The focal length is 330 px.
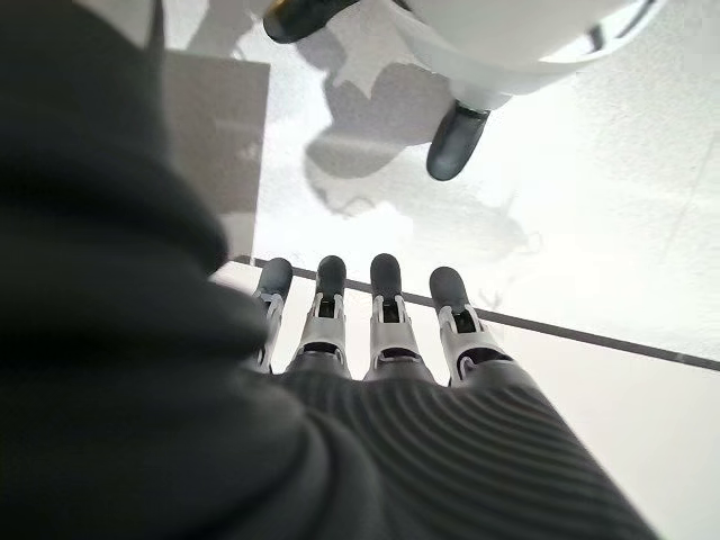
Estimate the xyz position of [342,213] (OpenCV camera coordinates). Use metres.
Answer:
(0.021, -0.110, 0.617)

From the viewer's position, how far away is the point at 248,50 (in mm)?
558

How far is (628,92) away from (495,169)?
0.193 metres

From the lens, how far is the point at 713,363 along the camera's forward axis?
1.817ft

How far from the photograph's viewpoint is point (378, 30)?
507 millimetres

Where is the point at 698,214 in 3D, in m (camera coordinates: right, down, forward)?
(0.551, -0.088, 0.491)

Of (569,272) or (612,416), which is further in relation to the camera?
(569,272)

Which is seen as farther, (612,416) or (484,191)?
(484,191)

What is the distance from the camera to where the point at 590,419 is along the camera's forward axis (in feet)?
1.229

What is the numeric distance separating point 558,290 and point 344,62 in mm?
520

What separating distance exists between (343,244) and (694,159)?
53.9 cm

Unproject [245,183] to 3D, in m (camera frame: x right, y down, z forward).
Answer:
(-0.162, -0.169, 0.636)

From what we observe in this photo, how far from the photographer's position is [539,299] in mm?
587

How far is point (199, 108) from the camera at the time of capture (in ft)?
1.992

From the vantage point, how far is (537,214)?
54.3 cm

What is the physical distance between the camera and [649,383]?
46.5 cm

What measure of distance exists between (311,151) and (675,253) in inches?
23.90

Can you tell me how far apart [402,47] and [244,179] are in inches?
13.44

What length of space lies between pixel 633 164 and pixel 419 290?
369mm

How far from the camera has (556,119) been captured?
0.495m

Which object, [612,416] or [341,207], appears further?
[341,207]
